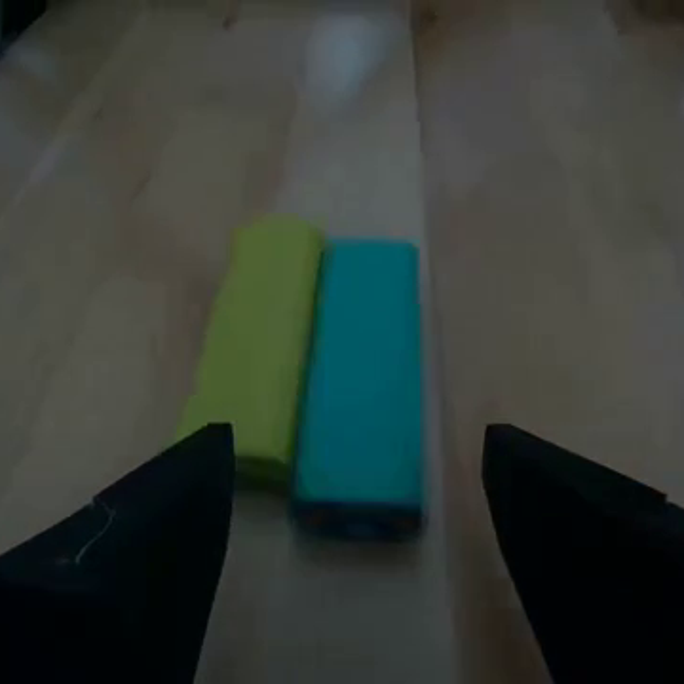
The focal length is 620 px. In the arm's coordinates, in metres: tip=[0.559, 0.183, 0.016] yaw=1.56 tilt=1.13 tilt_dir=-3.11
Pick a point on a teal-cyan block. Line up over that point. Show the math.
Teal-cyan block: pixel (363, 373)
Where the gripper would land: (364, 472)
Offset right in the image ≈ 0.002 m
Offset up in the image ≈ 0.025 m
Image right, in the arm's axes = (cos(yaw), sin(yaw)) = (cos(1.56), sin(1.56)) = (0.011, 1.000)
Image up, in the arm's axes = (-sin(yaw), cos(yaw)) = (-1.000, 0.011)
Move = offset right × image right + offset up × image up = 0.002 × (0.011, 1.000) + 0.025 × (-1.000, 0.011) = (-0.025, 0.002) m
Target = tip + move = (0.559, 0.183) + (-0.025, 0.002) = (0.534, 0.185) m
Length of the move = √((-0.025)² + 0.002²) = 0.025 m
Lined up before the move (within 0.02 m)? 0.025 ≥ 0.02, so no
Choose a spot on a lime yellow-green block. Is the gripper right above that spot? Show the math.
Lime yellow-green block: pixel (257, 346)
Where the gripper would land: (364, 472)
Offset right in the image ≈ -0.021 m
Offset up in the image ≈ 0.033 m
Image right, in the arm's axes = (cos(yaw), sin(yaw)) = (cos(1.56), sin(1.56)) = (0.011, 1.000)
Image up, in the arm's axes = (-sin(yaw), cos(yaw)) = (-1.000, 0.011)
Move = offset right × image right + offset up × image up = -0.021 × (0.011, 1.000) + 0.033 × (-1.000, 0.011) = (-0.033, -0.021) m
Target = tip + move = (0.559, 0.183) + (-0.033, -0.021) = (0.526, 0.162) m
Length of the move = √((-0.033)² + (-0.021)²) = 0.039 m
Lined up (within 0.02 m)? 0.039 ≥ 0.02, so no
